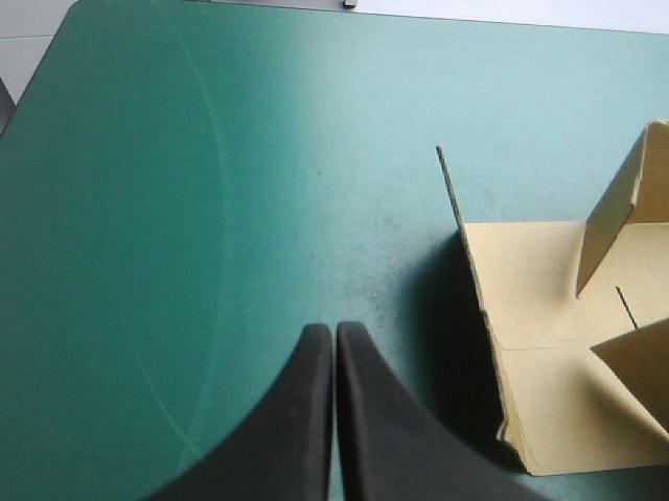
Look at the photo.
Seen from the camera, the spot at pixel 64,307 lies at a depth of 14.0 inches.
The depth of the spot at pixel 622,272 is 15.8 inches.
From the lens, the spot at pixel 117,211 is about 16.0 inches away.
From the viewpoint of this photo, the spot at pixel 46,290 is 14.2 inches away.
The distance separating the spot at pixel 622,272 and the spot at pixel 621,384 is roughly 3.7 inches.
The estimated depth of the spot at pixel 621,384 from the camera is 13.6 inches.
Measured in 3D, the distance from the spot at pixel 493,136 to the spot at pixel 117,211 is 13.5 inches.
